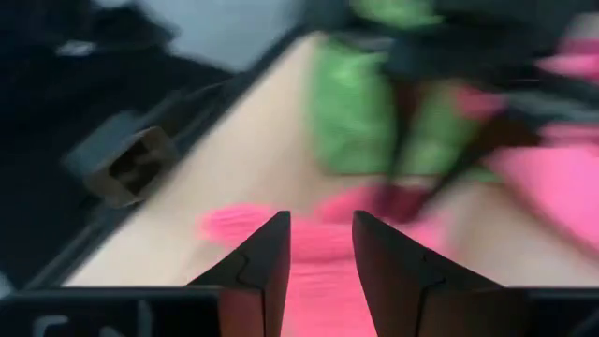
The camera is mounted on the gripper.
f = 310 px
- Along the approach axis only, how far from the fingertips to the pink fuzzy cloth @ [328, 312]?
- 0.045 meters
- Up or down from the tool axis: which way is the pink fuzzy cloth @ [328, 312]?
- down
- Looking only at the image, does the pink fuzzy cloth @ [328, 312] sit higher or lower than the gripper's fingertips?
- lower
